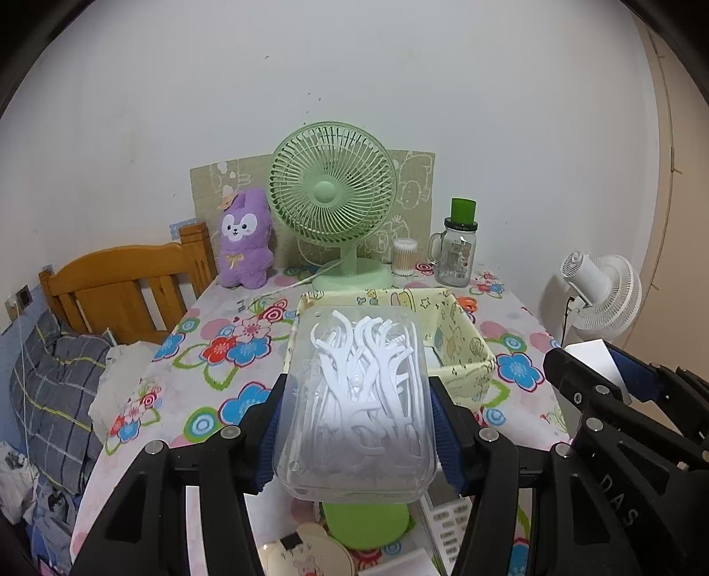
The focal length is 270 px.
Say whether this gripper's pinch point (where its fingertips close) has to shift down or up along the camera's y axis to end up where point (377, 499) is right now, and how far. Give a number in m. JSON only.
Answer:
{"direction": "down", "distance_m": 0.034}

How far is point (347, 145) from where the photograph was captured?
1.167 ft

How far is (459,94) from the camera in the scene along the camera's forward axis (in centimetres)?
46.4

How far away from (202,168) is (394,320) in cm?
66.1

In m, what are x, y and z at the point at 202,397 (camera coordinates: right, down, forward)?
(-0.210, 0.118, 0.314)

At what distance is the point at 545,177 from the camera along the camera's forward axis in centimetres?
57.1

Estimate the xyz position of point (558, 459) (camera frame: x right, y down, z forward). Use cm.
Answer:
(6.1, 4.5, 5.6)

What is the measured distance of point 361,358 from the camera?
0.116 m

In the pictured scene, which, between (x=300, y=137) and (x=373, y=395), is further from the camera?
(x=300, y=137)

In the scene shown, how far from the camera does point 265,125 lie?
0.492 meters

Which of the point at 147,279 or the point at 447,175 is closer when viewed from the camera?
the point at 447,175

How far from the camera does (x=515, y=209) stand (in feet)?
2.047

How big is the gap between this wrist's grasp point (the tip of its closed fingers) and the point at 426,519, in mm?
164

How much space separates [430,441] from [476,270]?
64.3 cm

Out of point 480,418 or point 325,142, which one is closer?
point 480,418

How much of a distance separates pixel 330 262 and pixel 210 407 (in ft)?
1.369

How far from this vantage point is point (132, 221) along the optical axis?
1.824 feet

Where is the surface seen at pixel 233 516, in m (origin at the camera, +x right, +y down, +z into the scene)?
(-0.028, 0.046, 0.043)

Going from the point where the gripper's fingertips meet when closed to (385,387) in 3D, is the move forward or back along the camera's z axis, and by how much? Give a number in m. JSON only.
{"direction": "back", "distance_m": 0.025}

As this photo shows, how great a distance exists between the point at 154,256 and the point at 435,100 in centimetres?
81.9

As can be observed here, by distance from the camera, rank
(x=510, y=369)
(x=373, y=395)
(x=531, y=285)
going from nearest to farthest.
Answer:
(x=373, y=395), (x=510, y=369), (x=531, y=285)

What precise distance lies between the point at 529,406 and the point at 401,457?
0.988ft

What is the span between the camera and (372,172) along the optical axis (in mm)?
377

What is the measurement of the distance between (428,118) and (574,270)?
54.6cm

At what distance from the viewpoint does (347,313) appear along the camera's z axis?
132mm

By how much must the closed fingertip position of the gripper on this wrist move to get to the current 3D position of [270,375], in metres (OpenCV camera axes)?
(-0.120, 0.056, 0.225)

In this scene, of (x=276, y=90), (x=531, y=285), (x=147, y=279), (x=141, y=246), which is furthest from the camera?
(x=531, y=285)
